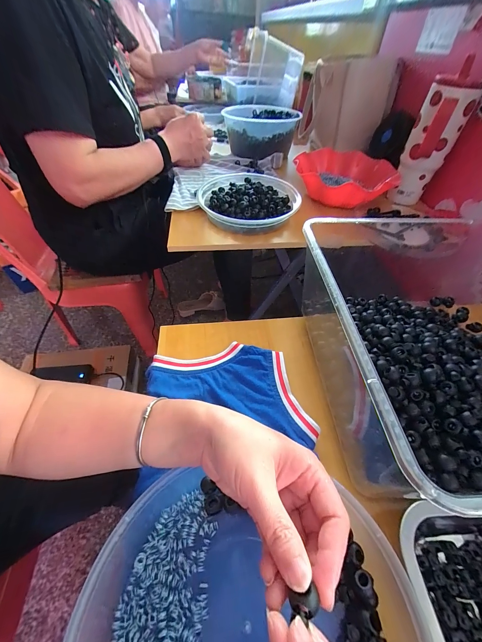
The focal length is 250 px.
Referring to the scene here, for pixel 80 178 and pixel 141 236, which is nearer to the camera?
pixel 80 178

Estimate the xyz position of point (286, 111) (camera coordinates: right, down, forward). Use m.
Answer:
(0.182, -0.834, 1.008)

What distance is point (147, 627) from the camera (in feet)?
0.605

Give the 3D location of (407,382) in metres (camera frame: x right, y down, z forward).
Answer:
(0.174, 0.065, 0.266)

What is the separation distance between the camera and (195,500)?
234mm

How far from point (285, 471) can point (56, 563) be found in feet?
2.505

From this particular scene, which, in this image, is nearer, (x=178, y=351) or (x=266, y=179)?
(x=178, y=351)

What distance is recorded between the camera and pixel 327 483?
17.1 cm

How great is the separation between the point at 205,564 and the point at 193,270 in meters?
1.109

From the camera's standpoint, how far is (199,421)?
7.86 inches

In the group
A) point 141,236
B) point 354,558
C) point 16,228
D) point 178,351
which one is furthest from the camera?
point 16,228

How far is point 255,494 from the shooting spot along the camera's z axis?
0.159 metres

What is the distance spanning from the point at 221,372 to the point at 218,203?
0.372m

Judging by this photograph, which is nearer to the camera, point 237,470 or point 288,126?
point 237,470

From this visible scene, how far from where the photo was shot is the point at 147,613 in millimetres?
189

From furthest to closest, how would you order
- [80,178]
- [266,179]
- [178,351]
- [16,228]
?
[16,228]
[266,179]
[80,178]
[178,351]

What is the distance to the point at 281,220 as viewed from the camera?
0.477 metres

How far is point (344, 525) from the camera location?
0.157 m

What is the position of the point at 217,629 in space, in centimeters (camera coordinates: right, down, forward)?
(-1.7, 22.7, 18.6)

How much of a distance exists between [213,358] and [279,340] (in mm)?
106

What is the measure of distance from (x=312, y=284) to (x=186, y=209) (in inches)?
13.82

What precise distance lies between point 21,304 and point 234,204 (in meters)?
1.284

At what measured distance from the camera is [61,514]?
0.285 m
